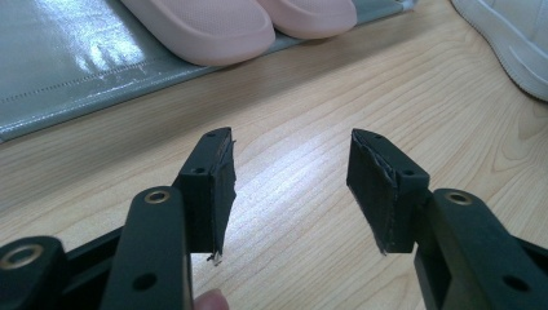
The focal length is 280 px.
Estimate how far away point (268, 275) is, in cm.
15.3
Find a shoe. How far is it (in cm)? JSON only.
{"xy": [508, 21], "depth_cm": 35.3}
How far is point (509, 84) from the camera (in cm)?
33.2
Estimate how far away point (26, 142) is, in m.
0.16
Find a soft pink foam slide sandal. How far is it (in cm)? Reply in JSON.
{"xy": [216, 32], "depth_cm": 19.9}
